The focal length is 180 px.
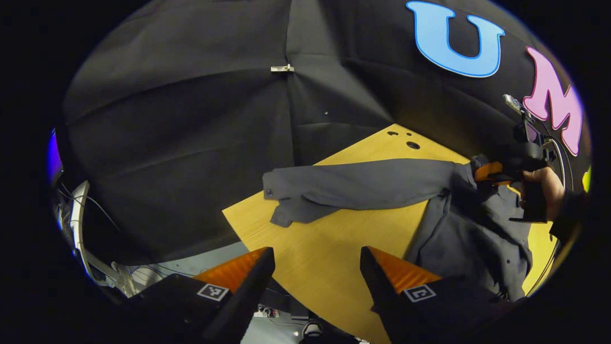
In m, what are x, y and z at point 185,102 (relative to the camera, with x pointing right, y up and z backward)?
(-0.432, 0.276, -0.496)

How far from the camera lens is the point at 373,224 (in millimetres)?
316

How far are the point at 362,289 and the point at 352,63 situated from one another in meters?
0.833

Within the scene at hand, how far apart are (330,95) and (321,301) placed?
78.1 cm

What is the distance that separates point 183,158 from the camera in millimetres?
608

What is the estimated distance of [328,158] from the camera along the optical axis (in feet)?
1.721

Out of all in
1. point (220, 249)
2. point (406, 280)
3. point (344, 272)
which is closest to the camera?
point (406, 280)

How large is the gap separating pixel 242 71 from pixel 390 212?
69.1 centimetres

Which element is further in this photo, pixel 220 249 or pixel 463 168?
pixel 220 249

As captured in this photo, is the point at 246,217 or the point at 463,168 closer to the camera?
the point at 246,217

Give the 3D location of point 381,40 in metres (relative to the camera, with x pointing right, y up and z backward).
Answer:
(0.258, 0.537, -0.440)

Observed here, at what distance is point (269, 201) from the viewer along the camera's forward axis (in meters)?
0.370

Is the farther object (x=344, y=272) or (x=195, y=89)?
(x=195, y=89)

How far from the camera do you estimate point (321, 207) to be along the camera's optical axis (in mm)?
348

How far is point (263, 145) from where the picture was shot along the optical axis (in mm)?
774

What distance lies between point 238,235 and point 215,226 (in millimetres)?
720

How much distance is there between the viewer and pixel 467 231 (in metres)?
0.246

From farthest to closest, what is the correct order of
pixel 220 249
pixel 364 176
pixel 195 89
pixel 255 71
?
pixel 220 249, pixel 255 71, pixel 195 89, pixel 364 176

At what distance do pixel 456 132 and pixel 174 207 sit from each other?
1239 mm

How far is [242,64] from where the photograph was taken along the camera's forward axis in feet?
1.730

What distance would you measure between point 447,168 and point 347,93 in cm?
52.6

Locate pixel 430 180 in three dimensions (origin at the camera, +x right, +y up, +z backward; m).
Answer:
(0.325, -0.025, -0.392)

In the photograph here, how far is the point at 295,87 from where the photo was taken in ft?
2.246
